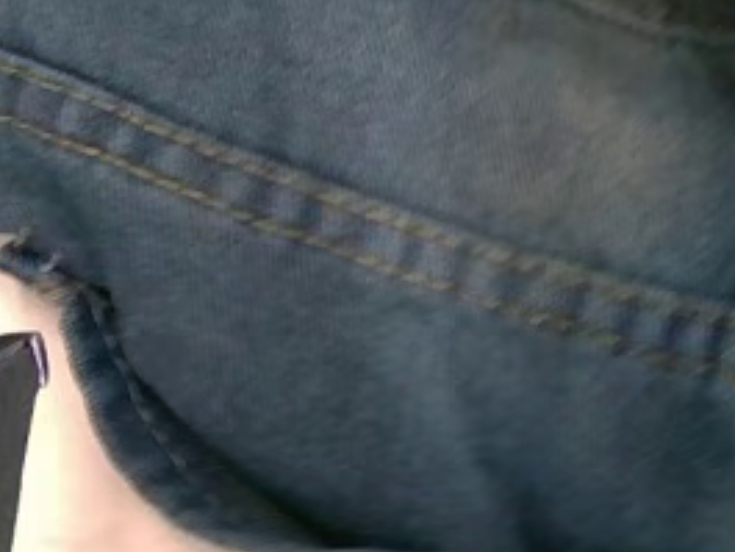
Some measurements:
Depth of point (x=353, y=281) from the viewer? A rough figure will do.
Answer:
0.13 metres
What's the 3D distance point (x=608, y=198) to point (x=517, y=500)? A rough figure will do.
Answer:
0.04 metres
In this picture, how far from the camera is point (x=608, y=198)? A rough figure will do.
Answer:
0.12 metres
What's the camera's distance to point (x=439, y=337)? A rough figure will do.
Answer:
0.13 metres
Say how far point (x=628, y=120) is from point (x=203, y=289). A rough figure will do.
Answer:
0.06 metres
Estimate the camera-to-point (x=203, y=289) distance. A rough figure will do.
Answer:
0.14 metres
